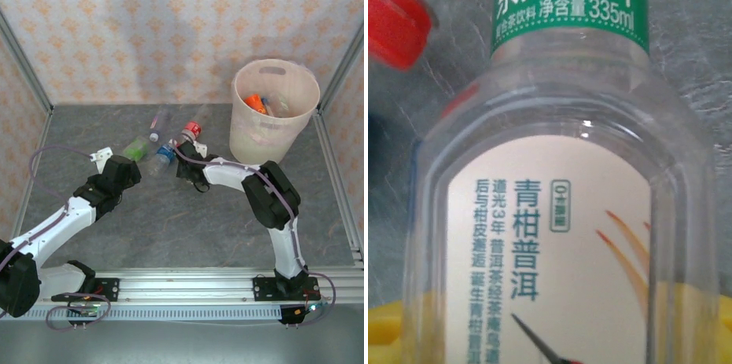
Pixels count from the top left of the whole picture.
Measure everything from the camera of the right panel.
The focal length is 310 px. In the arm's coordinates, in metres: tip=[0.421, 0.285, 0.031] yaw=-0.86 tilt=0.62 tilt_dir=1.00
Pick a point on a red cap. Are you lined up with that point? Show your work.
Red cap: at (376, 23)
Going straight down, the gripper lands at: (566, 298)
Offset right in the picture: about -0.046 m
Offset up in the picture: about 0.077 m
Picture right, in the arm's axes = (cos(yaw), sin(yaw)) = (cos(-0.86), sin(-0.86)) = (0.652, -0.758)
Picture up, in the arm's axes = (-sin(yaw), cos(yaw)) = (0.758, 0.652)
Move = offset right * picture right + offset up * picture up = -0.046 * (0.652, -0.758) + 0.077 * (0.758, 0.652) = (0.028, 0.085) m
Goal = tip + move = (0.421, 0.285) + (0.028, 0.085) = (0.449, 0.370) m
Length of the move = sqrt(0.028^2 + 0.085^2) = 0.089 m
Lined up (within 0.02 m)? 0.089 >= 0.02, so no
